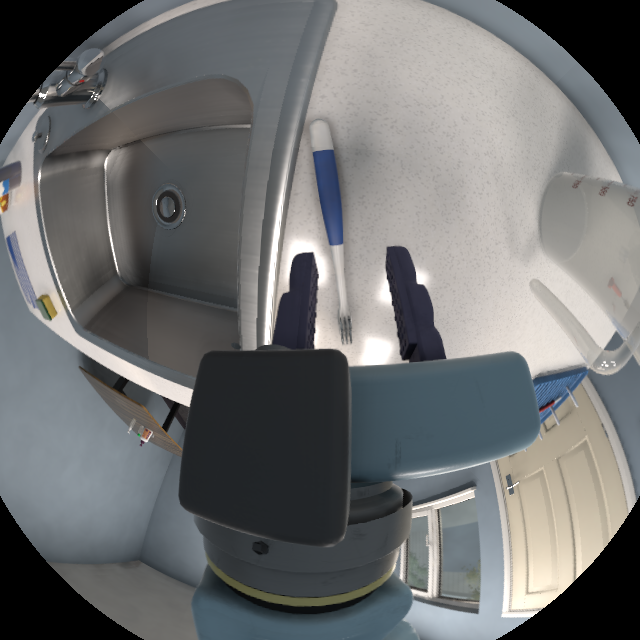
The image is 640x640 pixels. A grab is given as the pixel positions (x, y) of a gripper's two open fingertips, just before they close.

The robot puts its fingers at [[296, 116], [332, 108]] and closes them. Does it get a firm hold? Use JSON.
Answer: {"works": false, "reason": "slips"}

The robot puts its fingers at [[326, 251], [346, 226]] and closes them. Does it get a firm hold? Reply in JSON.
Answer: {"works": false, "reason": "slips"}

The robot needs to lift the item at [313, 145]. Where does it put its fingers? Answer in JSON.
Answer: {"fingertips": [[313, 241], [358, 236]]}

